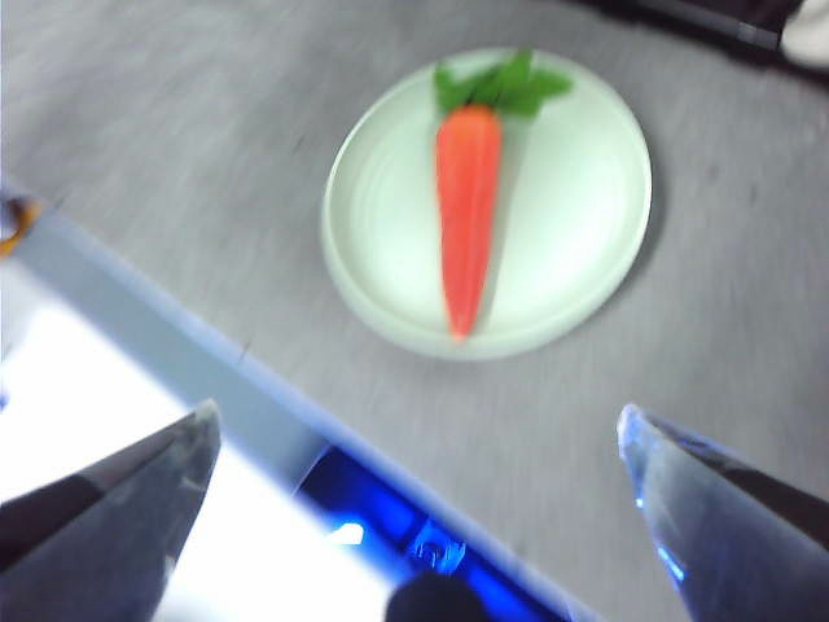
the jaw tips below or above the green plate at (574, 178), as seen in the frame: below
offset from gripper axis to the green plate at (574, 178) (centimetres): 10 to the right / 2 up
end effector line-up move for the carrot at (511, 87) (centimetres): 6 to the right / 7 up
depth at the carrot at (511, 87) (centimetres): 38
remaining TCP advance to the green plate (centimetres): 26
